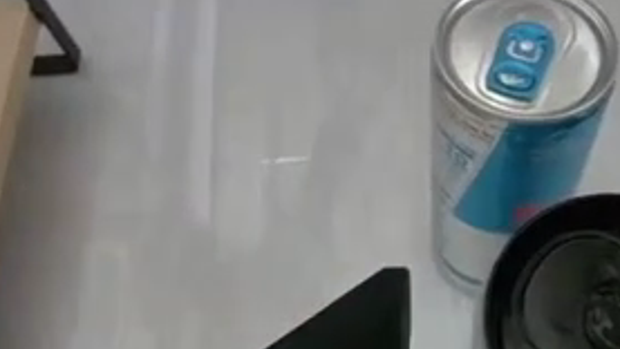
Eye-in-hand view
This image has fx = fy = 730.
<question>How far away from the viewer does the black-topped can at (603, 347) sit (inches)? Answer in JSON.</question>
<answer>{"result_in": 4.9}</answer>
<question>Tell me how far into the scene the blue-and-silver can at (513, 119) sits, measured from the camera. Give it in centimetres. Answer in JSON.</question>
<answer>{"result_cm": 18.3}</answer>
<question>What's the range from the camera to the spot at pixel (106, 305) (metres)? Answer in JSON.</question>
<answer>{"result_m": 0.318}</answer>
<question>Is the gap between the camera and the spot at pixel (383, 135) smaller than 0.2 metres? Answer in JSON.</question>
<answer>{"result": false}</answer>
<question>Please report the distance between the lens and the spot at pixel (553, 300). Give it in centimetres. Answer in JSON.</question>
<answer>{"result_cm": 13.2}</answer>
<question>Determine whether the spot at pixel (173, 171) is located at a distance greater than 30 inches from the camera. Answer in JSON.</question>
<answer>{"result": false}</answer>
